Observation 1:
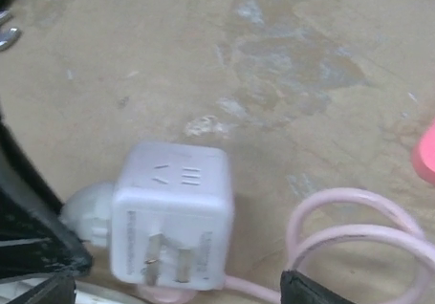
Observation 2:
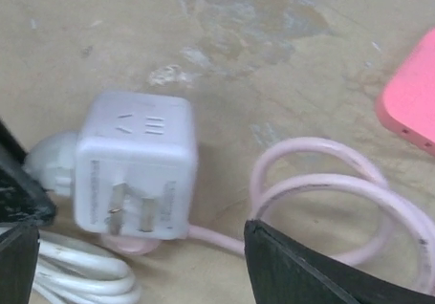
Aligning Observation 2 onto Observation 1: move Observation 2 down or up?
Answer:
down
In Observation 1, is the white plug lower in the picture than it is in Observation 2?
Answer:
yes
